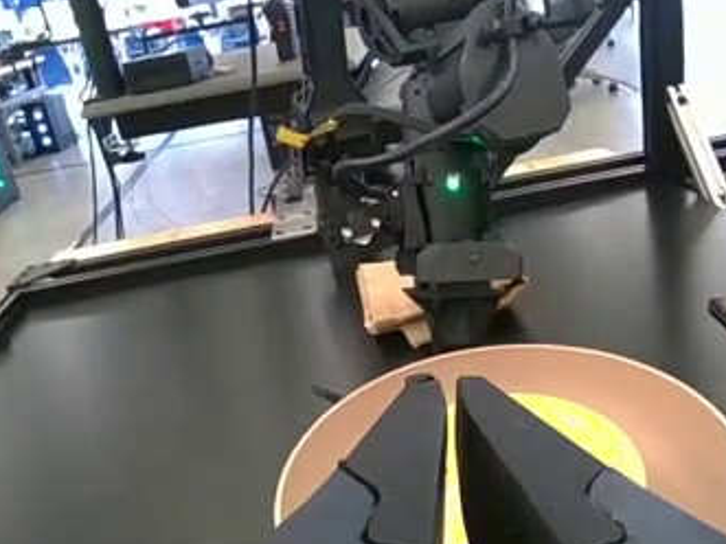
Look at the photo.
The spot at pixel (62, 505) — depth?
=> 0.446 m
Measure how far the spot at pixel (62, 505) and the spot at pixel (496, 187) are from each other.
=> 0.550 m
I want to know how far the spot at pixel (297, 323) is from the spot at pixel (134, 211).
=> 2.962 m
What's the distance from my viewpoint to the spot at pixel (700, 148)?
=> 0.703 m
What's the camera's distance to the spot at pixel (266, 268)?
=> 0.752 m
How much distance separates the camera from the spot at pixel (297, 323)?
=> 0.617 m
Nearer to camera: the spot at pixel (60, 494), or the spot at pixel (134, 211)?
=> The spot at pixel (60, 494)
